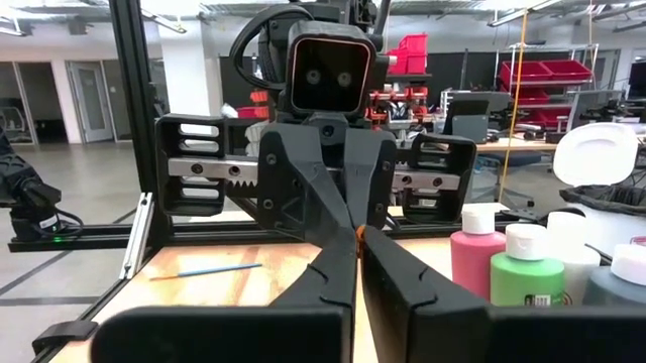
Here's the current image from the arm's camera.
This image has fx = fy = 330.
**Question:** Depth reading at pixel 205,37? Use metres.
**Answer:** 4.30 m

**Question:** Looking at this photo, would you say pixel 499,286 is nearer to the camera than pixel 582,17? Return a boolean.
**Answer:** true

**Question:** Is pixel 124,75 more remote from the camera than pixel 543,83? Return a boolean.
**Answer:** false

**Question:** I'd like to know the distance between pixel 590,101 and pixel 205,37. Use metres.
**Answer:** 4.57 m

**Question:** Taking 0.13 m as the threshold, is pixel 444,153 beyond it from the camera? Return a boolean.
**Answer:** true

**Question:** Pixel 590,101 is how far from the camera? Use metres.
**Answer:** 3.32 m

